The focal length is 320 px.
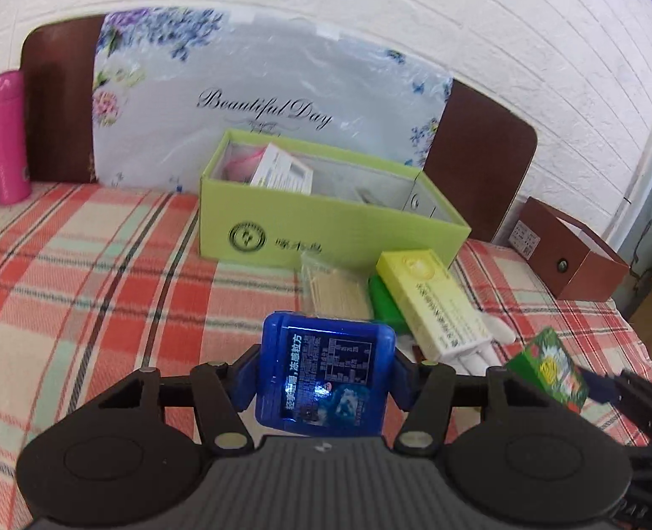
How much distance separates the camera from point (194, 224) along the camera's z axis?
1.100 ft

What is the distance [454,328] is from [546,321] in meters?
0.265

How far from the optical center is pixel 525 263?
0.504 metres

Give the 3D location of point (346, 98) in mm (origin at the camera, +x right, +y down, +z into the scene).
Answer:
(27, -214, 363)

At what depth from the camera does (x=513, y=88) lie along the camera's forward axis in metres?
0.389

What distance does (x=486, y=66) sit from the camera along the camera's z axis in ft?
1.203

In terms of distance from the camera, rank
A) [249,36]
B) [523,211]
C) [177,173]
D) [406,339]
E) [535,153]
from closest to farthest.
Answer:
1. [406,339]
2. [249,36]
3. [177,173]
4. [535,153]
5. [523,211]

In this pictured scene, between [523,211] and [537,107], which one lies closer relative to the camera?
[537,107]

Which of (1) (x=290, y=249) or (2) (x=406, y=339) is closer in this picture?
(2) (x=406, y=339)

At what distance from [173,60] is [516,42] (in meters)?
0.504

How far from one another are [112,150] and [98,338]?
287 mm

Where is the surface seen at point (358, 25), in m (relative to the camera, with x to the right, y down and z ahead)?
(0.043, -0.312, 0.321)

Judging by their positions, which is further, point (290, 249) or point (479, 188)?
point (479, 188)

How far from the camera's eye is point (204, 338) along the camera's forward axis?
0.752 ft

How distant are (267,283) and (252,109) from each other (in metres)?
0.224

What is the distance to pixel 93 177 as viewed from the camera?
355 mm

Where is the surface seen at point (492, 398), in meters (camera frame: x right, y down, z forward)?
(0.048, 0.038, 0.075)

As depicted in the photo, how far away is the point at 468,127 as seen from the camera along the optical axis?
40.7 centimetres

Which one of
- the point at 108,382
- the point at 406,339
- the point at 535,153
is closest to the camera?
the point at 108,382

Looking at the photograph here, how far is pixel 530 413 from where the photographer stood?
62 mm

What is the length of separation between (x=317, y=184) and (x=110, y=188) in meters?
0.300

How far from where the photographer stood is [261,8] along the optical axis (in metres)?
0.288

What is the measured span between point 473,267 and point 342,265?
0.229 m
